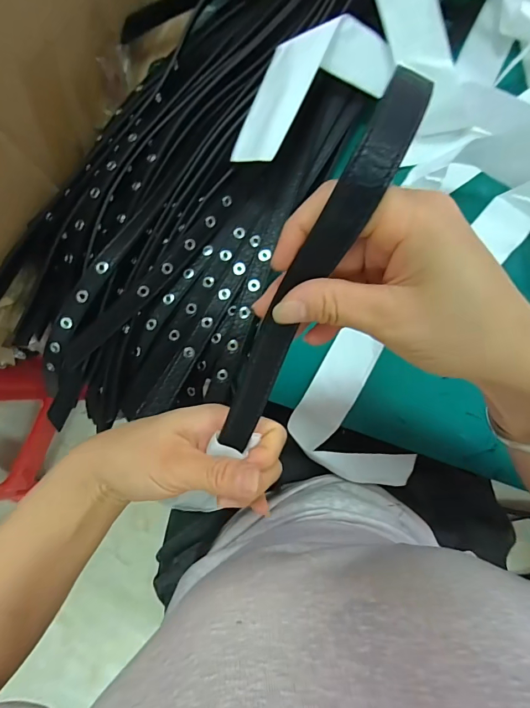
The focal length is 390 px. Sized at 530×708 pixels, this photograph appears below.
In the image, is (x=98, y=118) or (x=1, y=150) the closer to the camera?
(x=1, y=150)

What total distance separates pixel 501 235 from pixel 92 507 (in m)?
0.411

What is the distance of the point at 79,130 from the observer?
14.72 inches

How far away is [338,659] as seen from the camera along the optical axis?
19.7cm

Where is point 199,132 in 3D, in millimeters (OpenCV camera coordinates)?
(-59, -200, 357)

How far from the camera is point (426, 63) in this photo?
1.186 feet

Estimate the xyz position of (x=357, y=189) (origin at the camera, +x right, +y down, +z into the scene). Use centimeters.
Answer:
(3.8, -6.7, 16.0)

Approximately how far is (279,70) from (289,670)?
43.2 centimetres

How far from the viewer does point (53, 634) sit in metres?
1.025

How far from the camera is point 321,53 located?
343 millimetres

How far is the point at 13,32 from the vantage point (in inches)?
10.92

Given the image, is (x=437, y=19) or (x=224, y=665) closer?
(x=224, y=665)

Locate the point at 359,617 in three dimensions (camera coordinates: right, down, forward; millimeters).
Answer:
(52, 145, 217)

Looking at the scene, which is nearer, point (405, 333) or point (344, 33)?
point (405, 333)

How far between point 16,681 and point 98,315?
108.3 cm

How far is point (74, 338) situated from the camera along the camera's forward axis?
0.361 meters

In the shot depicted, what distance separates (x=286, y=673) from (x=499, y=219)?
0.395 meters

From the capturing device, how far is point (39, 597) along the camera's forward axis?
261mm

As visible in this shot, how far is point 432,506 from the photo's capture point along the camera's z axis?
41.7cm

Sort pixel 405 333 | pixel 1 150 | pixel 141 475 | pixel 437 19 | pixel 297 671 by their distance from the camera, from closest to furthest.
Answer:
pixel 405 333
pixel 297 671
pixel 141 475
pixel 1 150
pixel 437 19

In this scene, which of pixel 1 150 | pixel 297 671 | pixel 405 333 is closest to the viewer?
pixel 405 333

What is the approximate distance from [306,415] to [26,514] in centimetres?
24.3

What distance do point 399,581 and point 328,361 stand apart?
0.649 feet
